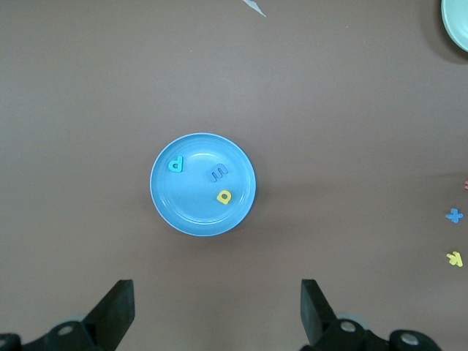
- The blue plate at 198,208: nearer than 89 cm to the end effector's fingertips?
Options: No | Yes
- Yes
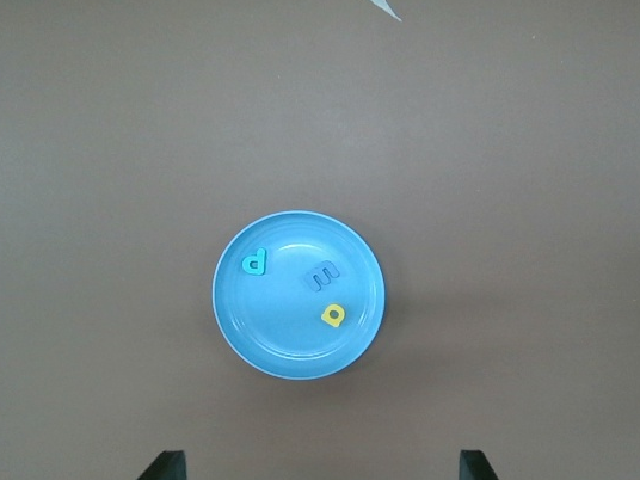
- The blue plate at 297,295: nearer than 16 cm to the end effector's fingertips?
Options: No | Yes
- No
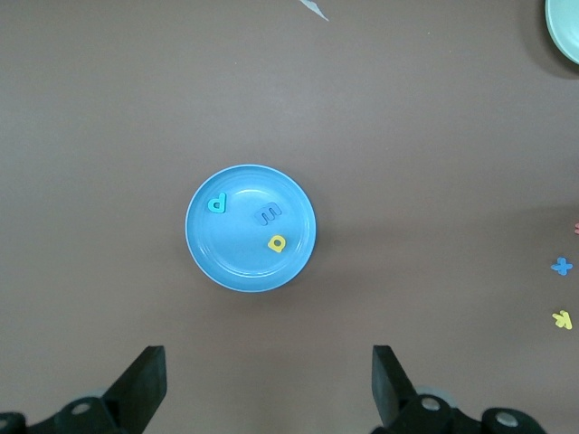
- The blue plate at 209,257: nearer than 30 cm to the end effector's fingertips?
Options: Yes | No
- No
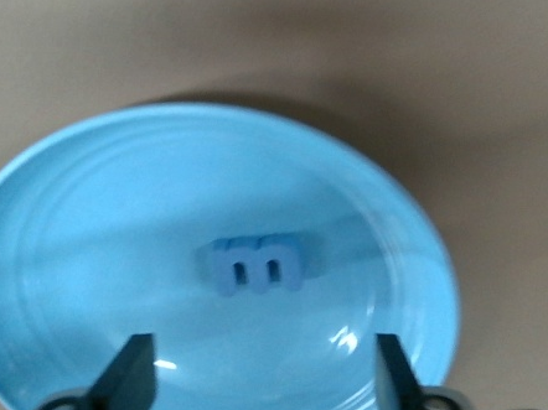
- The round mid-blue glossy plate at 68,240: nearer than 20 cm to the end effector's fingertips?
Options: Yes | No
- Yes
